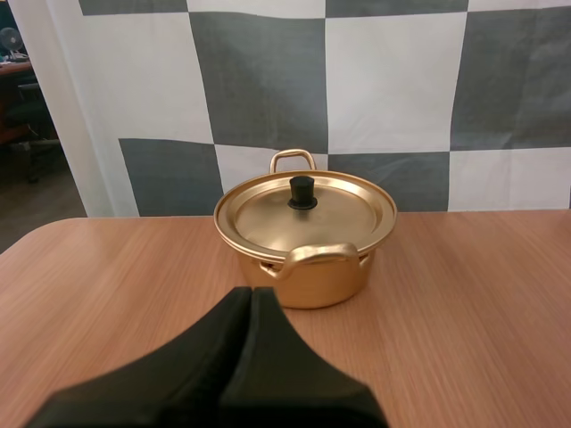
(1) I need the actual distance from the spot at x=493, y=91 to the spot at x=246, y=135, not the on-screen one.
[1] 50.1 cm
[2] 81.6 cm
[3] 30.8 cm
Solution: 3
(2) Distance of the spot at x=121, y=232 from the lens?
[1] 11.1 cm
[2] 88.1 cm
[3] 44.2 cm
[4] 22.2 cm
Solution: 3
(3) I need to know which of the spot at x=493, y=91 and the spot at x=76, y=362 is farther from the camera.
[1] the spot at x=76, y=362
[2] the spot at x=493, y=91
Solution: 2
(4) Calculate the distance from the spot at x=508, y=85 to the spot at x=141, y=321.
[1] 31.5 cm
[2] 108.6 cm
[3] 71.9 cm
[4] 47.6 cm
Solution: 4
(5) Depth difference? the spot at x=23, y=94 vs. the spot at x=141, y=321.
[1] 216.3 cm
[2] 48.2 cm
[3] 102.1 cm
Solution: 1
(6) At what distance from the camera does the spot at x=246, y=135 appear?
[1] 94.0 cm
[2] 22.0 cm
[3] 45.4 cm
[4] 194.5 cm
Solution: 3
